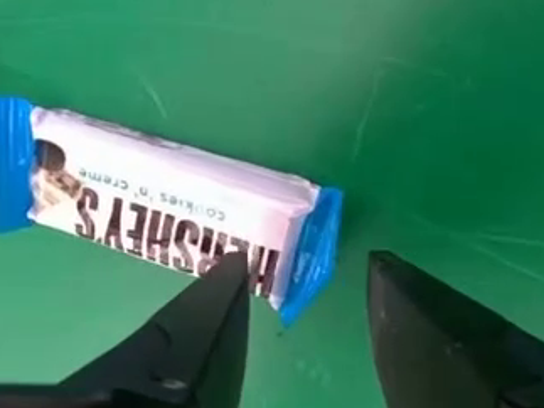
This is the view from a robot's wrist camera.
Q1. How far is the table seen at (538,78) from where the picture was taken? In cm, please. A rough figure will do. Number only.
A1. 10

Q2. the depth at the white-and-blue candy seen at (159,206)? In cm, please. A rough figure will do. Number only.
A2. 12

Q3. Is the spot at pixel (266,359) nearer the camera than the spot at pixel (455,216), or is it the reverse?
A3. spot at pixel (455,216)

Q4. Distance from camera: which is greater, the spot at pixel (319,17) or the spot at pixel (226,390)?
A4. spot at pixel (319,17)

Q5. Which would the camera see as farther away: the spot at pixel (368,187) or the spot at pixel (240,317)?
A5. spot at pixel (368,187)

